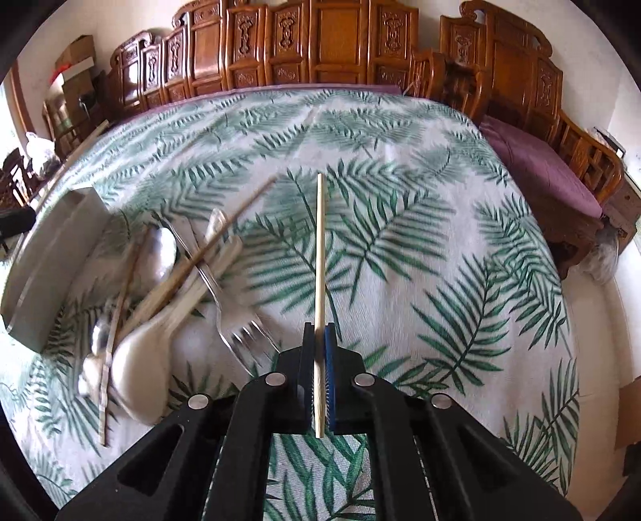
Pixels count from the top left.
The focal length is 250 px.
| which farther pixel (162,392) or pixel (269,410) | pixel (162,392) |
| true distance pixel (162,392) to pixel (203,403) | 8.0 centimeters |
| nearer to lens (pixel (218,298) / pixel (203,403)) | pixel (203,403) |
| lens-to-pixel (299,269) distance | 17.6 centimeters |
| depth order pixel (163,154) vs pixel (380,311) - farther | pixel (163,154) |
